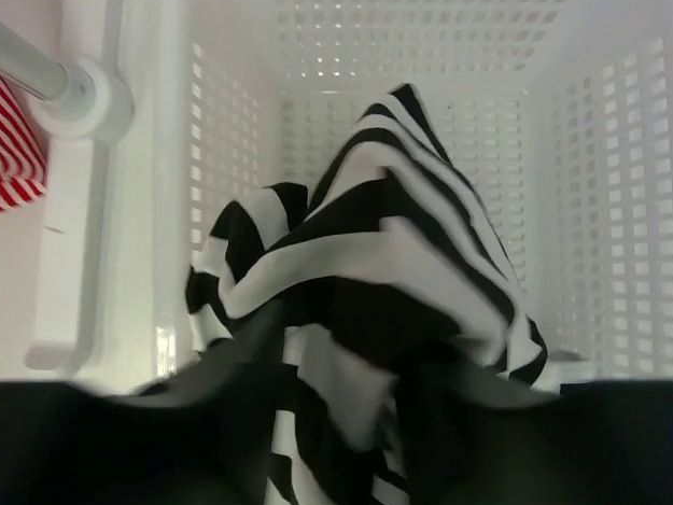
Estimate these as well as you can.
depth of the point at column 33, row 194
Tell me briefly.

Estimated at 11.6 inches.

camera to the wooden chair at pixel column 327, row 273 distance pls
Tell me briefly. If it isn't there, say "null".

null

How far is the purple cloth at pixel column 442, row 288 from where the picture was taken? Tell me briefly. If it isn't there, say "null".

null

Do you have the basket wall in sight? True or false?

true

I need to know which is nearer the camera, the point at column 348, row 323 or the point at column 151, row 431. Tell me briefly.

The closer one is the point at column 151, row 431.

